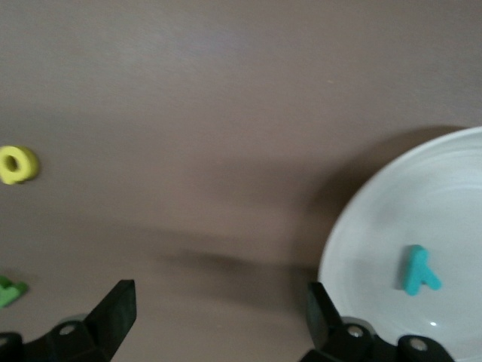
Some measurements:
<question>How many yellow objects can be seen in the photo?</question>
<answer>There is one yellow object.</answer>
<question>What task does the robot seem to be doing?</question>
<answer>It seems to be gathering small colourful pieces into a dish.</answer>
<question>Per the end effector's camera, does it need to go up or down to point at the beige plate at <421, 204>?</question>
<answer>Up</answer>
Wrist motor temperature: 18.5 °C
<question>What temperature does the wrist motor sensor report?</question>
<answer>18.5 °C</answer>
<question>gripper pushed 2 centimetres where it points... still short of the beige plate at <421, 204>? (Y/N)</question>
<answer>Y</answer>
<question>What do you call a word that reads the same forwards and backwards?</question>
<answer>It is called a palindrome.</answer>
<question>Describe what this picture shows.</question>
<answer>A dark two-fingered gripper is above a brownish surface with a yellow piece and a green piece on the left, and a white round dish holding a teal piece on the right.</answer>
